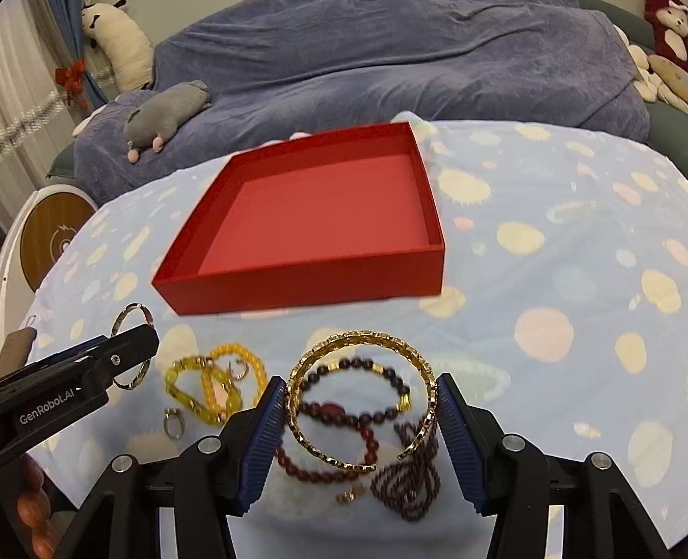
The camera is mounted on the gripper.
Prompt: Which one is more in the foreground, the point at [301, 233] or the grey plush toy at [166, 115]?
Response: It's the point at [301, 233].

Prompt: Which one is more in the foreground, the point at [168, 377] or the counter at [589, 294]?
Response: It's the counter at [589, 294].

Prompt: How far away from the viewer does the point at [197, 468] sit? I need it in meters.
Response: That's 0.062 meters.

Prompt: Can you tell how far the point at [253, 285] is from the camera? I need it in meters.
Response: I'd estimate 0.233 meters.

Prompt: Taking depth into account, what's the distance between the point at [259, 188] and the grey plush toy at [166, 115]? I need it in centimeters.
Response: Best guess: 91.9 centimeters.

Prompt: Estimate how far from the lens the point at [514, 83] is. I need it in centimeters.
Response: Its depth is about 73.7 centimeters.

